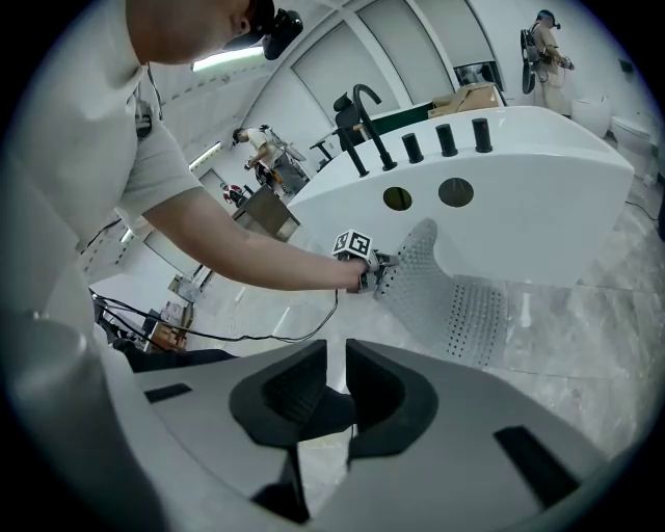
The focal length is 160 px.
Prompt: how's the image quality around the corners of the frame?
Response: Dark, with heavy fisheye vignetting

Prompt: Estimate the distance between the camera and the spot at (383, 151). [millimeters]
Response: approximately 422 millimetres

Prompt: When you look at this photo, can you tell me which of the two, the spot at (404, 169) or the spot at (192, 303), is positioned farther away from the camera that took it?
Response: the spot at (192, 303)

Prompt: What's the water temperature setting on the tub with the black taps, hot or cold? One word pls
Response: Unknown

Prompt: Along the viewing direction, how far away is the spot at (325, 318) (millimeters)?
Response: approximately 959 millimetres

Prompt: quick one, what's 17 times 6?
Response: 17 times 6 is 102.

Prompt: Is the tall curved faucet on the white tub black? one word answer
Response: Yes

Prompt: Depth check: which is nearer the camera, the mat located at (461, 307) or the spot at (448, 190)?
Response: the spot at (448, 190)

